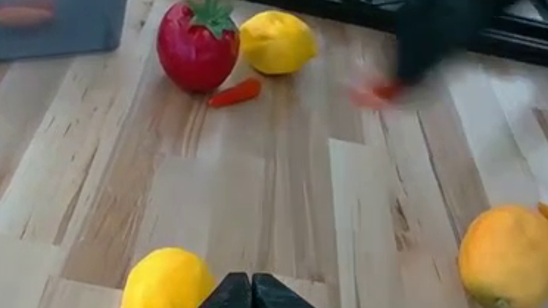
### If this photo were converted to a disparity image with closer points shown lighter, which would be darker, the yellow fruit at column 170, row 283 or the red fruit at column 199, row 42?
the red fruit

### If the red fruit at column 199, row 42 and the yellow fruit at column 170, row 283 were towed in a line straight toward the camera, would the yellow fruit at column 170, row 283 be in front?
yes

